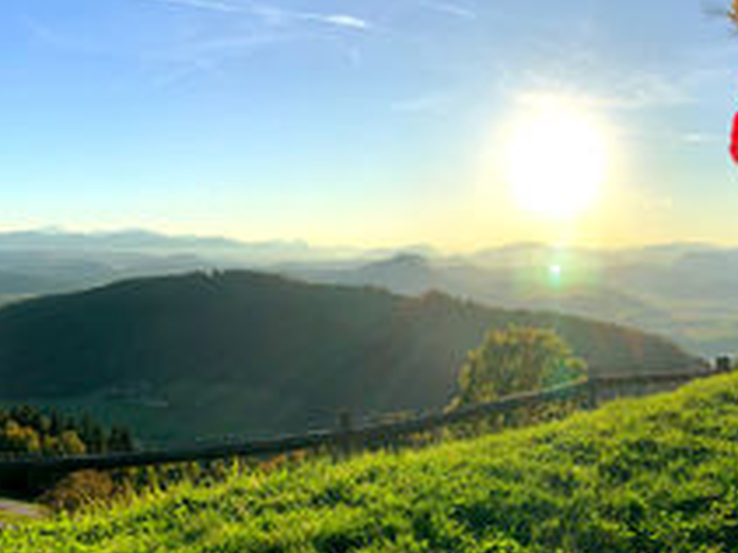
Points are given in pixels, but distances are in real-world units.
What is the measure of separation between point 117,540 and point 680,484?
14.2 feet

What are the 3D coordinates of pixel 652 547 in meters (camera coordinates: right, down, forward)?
(1.61, 1.68, 6.33)

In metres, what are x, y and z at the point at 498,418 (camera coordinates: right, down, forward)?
(1.82, 2.31, 15.71)

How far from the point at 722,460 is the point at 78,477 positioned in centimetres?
1137

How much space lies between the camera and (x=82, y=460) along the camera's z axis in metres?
8.81

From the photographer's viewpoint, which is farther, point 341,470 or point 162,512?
point 341,470

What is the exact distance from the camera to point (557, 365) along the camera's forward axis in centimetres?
3708

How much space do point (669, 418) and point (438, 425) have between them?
2.89m

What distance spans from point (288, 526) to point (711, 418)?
19.1ft

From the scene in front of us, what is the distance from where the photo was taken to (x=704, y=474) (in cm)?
814

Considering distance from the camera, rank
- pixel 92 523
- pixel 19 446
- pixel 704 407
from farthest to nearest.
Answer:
pixel 19 446, pixel 704 407, pixel 92 523

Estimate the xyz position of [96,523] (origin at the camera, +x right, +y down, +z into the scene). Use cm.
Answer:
(-224, 203, 679)

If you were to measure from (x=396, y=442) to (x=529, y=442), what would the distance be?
2.34 metres

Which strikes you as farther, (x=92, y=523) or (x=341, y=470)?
(x=341, y=470)

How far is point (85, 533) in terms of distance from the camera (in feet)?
21.1

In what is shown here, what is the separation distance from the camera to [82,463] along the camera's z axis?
879 cm

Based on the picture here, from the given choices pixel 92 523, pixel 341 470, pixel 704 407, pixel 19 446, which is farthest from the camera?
pixel 19 446

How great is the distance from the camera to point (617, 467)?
28.2 ft

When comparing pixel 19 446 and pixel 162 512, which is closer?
pixel 162 512

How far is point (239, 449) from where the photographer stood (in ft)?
32.0

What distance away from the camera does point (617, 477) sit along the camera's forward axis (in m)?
8.21

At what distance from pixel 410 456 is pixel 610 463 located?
1778 millimetres

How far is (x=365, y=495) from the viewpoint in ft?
24.2
